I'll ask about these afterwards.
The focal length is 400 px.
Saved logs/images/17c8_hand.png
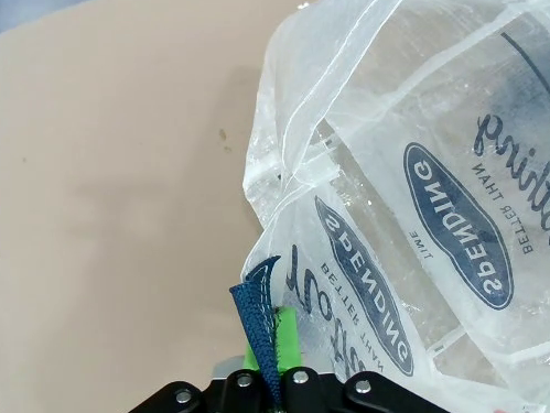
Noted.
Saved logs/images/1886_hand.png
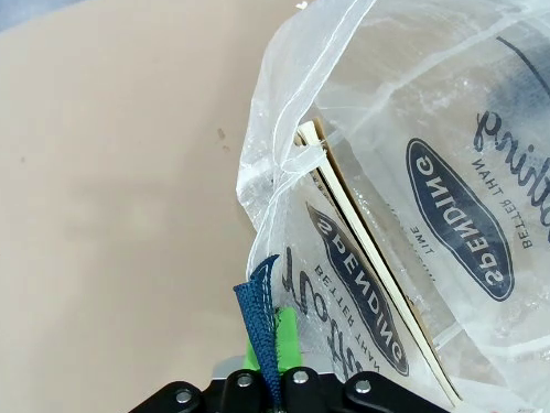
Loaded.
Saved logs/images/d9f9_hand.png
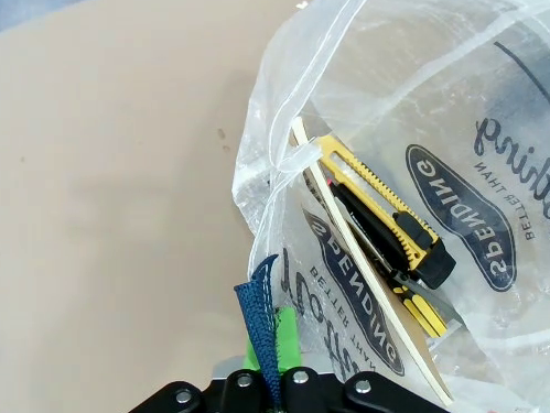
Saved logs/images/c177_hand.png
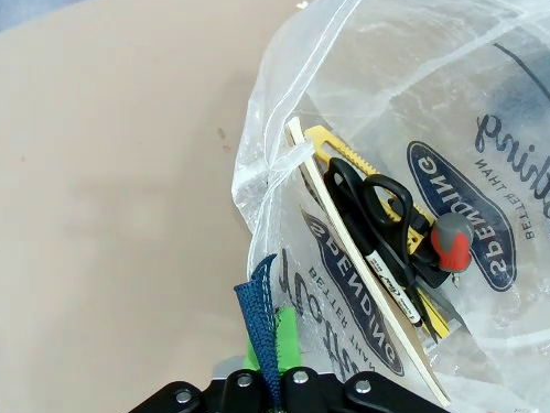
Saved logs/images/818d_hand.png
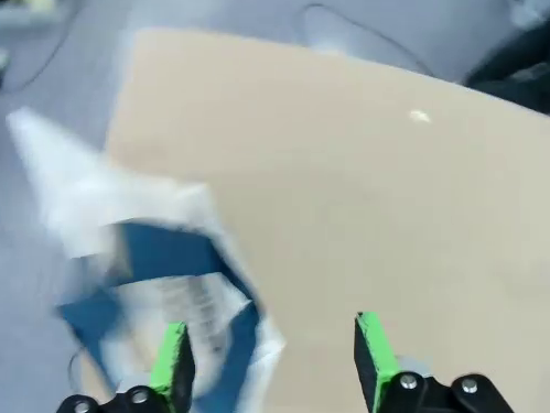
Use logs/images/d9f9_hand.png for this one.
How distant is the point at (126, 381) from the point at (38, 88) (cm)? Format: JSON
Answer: {"estimate_cm": 29.2}
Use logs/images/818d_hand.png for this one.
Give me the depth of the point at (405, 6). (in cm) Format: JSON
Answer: {"estimate_cm": 153.2}
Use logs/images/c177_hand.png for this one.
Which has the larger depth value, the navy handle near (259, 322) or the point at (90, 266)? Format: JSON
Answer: {"estimate": "point at (90, 266)"}
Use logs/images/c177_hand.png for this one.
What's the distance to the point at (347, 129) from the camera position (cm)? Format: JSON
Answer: {"estimate_cm": 34.8}
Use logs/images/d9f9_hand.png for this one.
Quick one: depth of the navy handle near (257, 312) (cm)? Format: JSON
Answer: {"estimate_cm": 12.3}
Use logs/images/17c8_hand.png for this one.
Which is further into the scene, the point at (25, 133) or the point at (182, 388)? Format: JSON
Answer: {"estimate": "point at (25, 133)"}
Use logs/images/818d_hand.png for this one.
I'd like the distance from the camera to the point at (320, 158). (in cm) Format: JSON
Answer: {"estimate_cm": 53.5}
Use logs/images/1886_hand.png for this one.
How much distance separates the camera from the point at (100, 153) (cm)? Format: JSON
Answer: {"estimate_cm": 33.6}
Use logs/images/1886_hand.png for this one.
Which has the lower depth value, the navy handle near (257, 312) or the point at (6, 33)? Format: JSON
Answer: {"estimate": "navy handle near (257, 312)"}
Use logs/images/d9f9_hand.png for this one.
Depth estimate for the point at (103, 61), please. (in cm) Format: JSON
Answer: {"estimate_cm": 33.6}
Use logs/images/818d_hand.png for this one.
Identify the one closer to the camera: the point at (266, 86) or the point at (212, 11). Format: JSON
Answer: {"estimate": "point at (266, 86)"}
